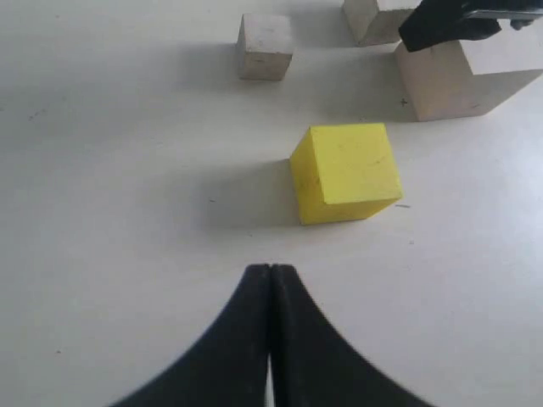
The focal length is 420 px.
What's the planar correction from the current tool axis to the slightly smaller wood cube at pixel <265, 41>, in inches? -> Shift 0.2 in to the left and 2.4 in up.
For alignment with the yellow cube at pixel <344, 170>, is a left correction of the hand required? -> No.
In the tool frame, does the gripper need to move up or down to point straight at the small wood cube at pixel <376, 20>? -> In gripper coordinates, pointing straight at the small wood cube at pixel <376, 20> requires the gripper to move up.
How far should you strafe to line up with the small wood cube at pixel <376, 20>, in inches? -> 3.6 in to the right or so.
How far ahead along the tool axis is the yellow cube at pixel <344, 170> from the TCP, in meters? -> Something like 0.176 m.
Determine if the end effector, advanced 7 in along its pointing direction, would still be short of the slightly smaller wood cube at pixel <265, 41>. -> Yes.
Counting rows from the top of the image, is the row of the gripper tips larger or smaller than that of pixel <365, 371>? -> The row number is smaller for the gripper tips.
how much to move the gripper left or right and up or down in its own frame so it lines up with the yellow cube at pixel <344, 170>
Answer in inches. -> In gripper coordinates, pointing the fingers straight at the yellow cube at pixel <344, 170> calls for a shift of 2.0 in to the right and 0.8 in down.
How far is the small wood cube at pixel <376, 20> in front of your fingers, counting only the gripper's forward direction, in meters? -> Looks like 0.300 m.
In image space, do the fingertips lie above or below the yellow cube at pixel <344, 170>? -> The fingertips appear below the yellow cube at pixel <344, 170> in the frame.
